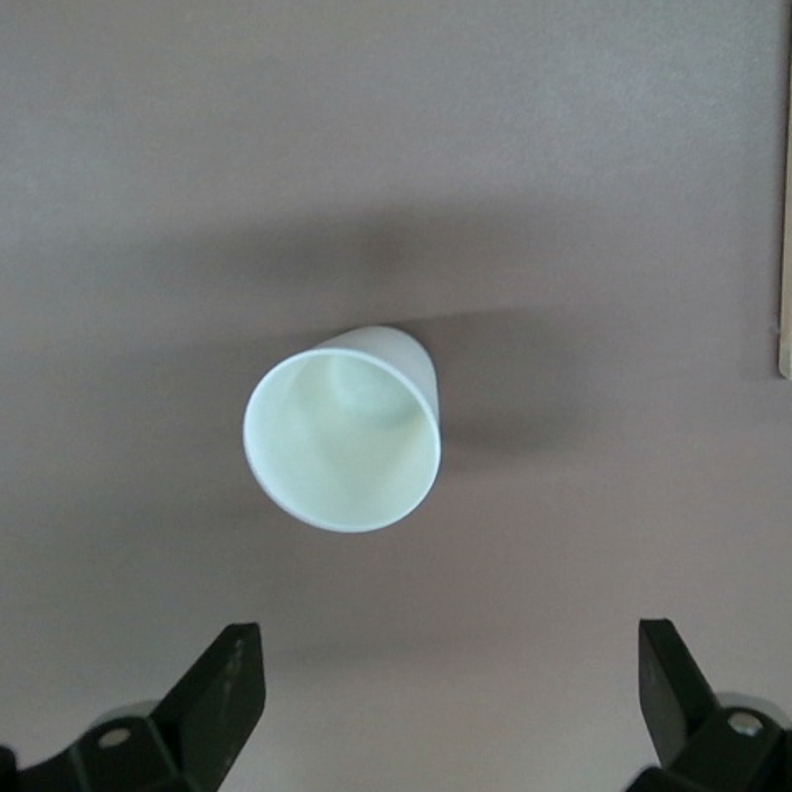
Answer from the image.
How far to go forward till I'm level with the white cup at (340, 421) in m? 0.151m
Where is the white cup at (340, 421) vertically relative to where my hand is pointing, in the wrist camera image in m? 0.032m up
